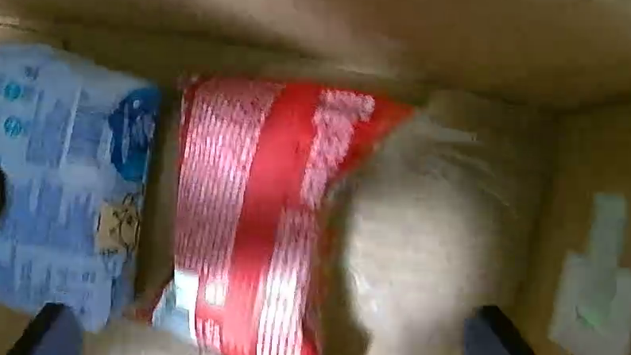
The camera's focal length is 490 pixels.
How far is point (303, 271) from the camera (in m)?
0.152
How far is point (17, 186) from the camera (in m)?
0.161
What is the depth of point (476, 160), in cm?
18.3
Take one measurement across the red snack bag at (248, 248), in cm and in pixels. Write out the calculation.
Actual size: about 9.9 cm
Edge pixels: (214, 350), (304, 83)
Apparent size = sqrt((304 - 214)^2 + (350 - 83)^2) = 282 px
